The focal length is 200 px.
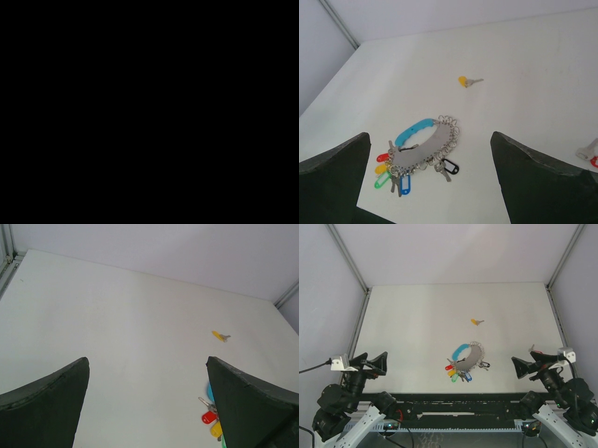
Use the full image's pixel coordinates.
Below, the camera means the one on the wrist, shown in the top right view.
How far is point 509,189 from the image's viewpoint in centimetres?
11.7

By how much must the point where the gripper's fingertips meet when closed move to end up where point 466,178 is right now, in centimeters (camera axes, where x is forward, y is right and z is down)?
(25.8, 4.9, 11.5)

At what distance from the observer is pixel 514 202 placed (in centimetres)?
11.1

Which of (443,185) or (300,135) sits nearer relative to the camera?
(443,185)

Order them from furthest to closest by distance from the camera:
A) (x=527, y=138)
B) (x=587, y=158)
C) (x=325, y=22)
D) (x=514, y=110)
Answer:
(x=325, y=22), (x=514, y=110), (x=527, y=138), (x=587, y=158)

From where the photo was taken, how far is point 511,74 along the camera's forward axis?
54.3 centimetres

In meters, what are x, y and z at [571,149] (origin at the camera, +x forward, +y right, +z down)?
(0.383, 0.224, 0.069)

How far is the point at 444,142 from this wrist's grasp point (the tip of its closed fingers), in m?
0.33

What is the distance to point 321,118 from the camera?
2.271 feet

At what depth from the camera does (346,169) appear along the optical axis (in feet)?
0.33

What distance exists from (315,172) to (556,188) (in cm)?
9.1

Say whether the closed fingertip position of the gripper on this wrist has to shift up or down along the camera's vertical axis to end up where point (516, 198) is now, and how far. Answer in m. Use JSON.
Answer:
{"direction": "down", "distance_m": 0.028}

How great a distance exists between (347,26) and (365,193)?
84.1cm

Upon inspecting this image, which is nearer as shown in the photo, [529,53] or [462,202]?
[462,202]

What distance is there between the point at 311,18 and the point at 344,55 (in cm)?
20.5

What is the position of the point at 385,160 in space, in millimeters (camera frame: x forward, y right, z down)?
(489, -157, 122)

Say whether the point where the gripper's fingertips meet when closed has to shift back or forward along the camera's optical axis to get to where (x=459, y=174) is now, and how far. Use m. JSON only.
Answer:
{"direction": "forward", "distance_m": 0.267}

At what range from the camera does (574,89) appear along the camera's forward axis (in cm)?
46.0

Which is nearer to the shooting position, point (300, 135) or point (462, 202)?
point (462, 202)

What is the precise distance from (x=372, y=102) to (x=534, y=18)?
591 millimetres

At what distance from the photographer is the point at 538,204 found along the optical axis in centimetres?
8.7

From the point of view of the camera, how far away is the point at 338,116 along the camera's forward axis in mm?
666

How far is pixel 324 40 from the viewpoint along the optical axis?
2.865 ft

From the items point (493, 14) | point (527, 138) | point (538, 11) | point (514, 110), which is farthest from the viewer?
point (493, 14)

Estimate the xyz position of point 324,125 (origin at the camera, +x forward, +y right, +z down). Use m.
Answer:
(0.662, -0.433, 0.046)

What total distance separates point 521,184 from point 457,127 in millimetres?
383

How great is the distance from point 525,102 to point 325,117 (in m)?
0.65
